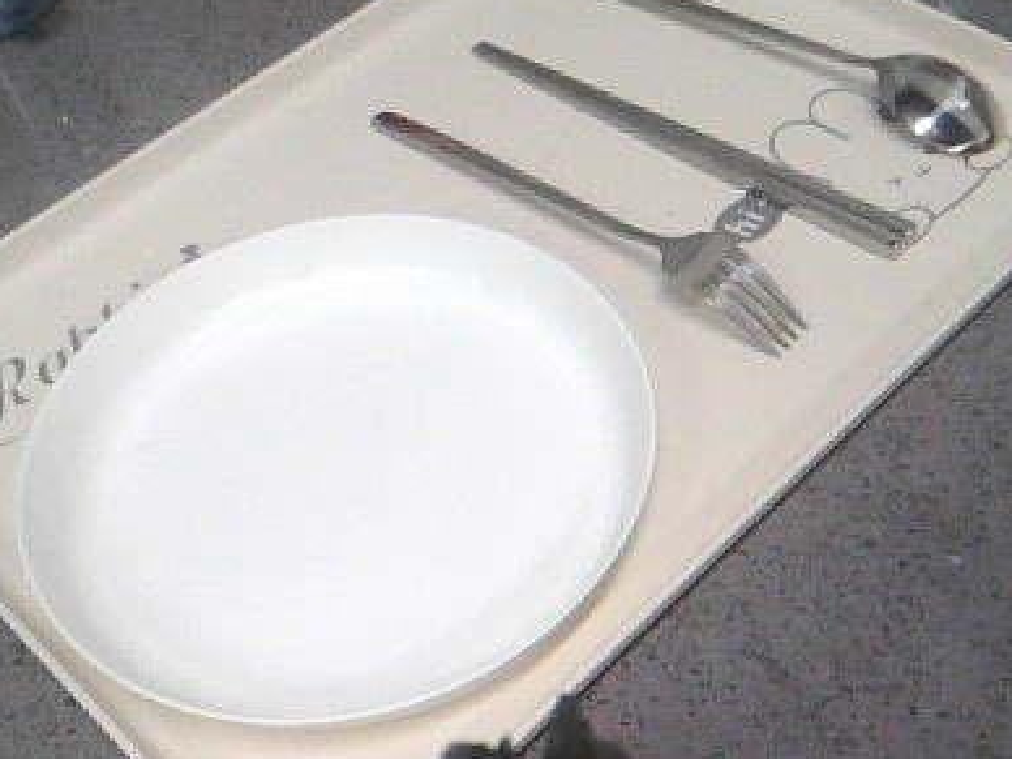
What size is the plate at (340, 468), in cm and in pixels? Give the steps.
Physical size: about 18.0 cm
Opposite edges: (22, 470), (650, 470)
Apparent size = 650 - 22 = 628 px
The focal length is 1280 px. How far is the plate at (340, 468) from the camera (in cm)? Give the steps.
Depth = focal length * physical size / apparent size = 1280 * 18.0 / 628 = 36.7 cm
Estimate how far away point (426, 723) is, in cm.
33.1
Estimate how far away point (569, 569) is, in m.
0.348
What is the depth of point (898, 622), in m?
0.339
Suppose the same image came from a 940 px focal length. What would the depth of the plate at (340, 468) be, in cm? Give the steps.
Depth = focal length * physical size / apparent size = 940 * 18.0 / 628 = 26.9 cm
